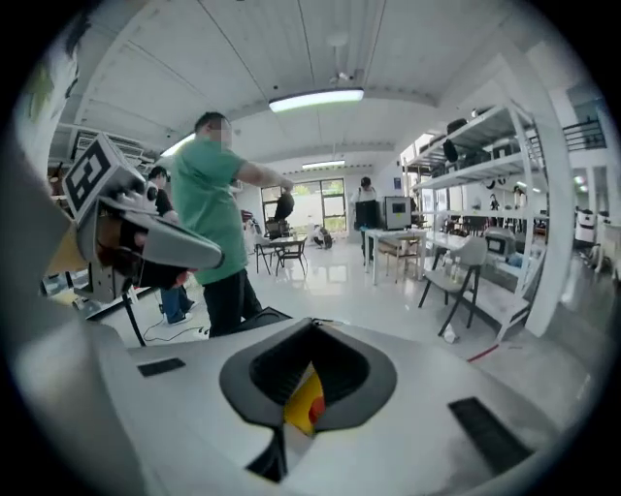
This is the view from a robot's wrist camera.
What's the z-distance of the spot at pixel 382,116 from the camera?
Roughly 2.12 metres
what is distance of the spot at pixel 351,238 to the camera
Roughly 5.42 metres
Relative to the camera, is the spot at pixel 315,180 farther off than the spot at pixel 382,220?
Yes
